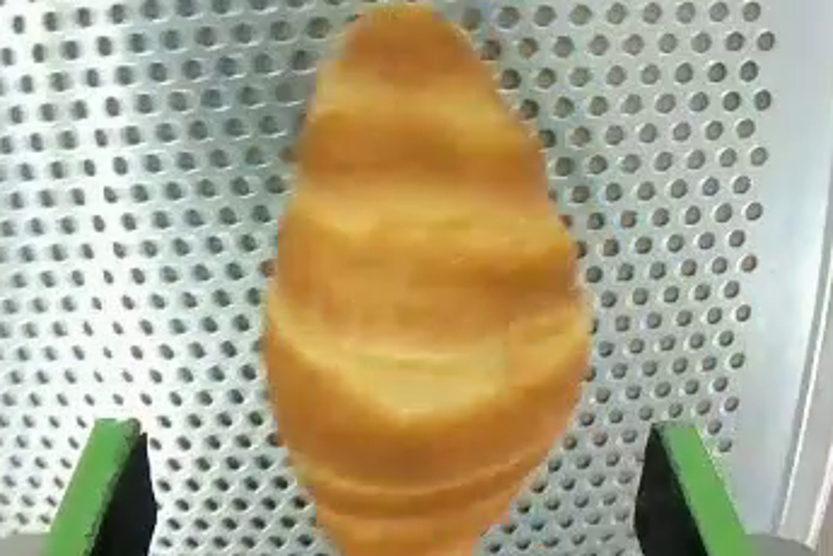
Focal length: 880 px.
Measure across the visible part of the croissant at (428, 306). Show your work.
True size ≈ 6.7 cm
Opposite edges: (269, 286), (593, 327)
Size in the image = sqrt((593 - 269)^2 + (327 - 286)^2) = 327 px
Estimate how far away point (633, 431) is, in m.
0.224
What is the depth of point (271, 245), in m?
0.204
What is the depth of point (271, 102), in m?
0.192
